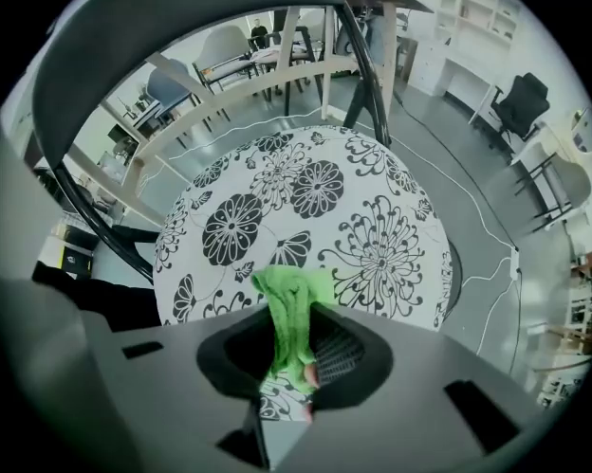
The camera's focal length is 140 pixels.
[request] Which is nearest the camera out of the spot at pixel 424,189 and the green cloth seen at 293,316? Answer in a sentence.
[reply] In this photo, of the spot at pixel 424,189 and the green cloth seen at 293,316, the one closer to the camera is the green cloth seen at 293,316.
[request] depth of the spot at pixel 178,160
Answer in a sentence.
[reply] Seen from the camera, the spot at pixel 178,160 lies at a depth of 38in.
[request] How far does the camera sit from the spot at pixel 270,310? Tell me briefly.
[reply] The depth at the spot at pixel 270,310 is 4in.
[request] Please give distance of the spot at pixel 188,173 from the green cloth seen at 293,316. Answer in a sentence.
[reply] The distance from the spot at pixel 188,173 to the green cloth seen at 293,316 is 49in.
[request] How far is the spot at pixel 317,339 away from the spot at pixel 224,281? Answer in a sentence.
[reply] The 3D distance between the spot at pixel 317,339 and the spot at pixel 224,281 comes to 5in.
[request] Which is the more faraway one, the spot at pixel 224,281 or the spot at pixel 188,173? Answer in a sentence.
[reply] From the camera's viewpoint, the farther of the spot at pixel 224,281 and the spot at pixel 188,173 is the spot at pixel 188,173.
